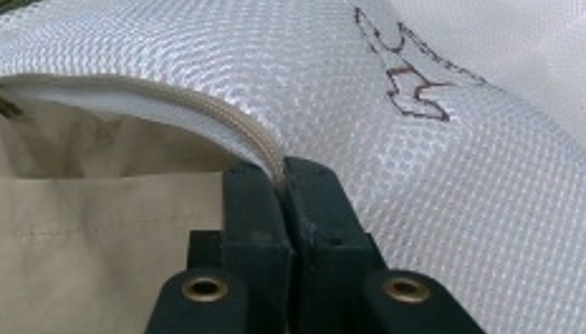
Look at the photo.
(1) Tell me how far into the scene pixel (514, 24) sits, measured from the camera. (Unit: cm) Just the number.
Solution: 36.3
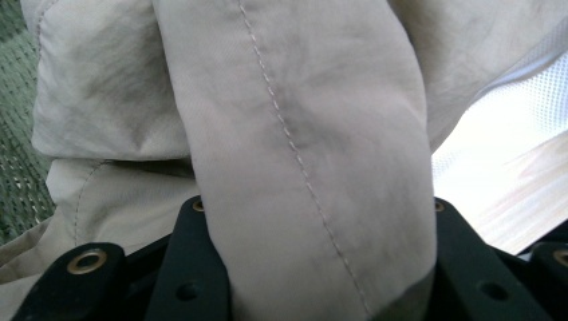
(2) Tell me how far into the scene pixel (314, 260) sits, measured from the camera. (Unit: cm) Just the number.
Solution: 5.9
